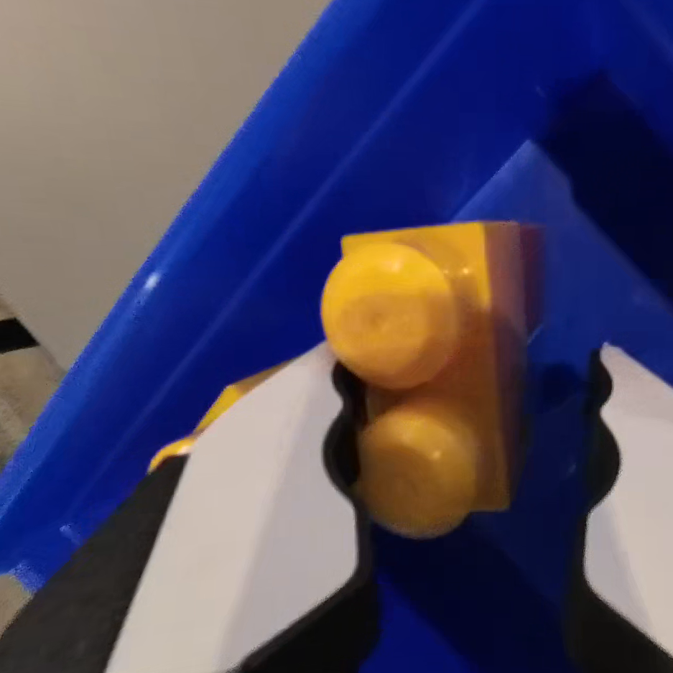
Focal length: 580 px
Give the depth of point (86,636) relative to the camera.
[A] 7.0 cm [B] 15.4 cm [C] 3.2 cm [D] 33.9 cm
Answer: A
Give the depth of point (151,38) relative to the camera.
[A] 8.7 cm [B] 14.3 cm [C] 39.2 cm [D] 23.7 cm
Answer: D
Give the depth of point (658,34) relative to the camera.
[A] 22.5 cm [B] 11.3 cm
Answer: B
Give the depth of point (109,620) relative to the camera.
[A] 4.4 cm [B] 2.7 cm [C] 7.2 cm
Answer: C
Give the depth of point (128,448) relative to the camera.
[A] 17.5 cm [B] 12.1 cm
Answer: A
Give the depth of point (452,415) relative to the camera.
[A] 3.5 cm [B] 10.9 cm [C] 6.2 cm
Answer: B
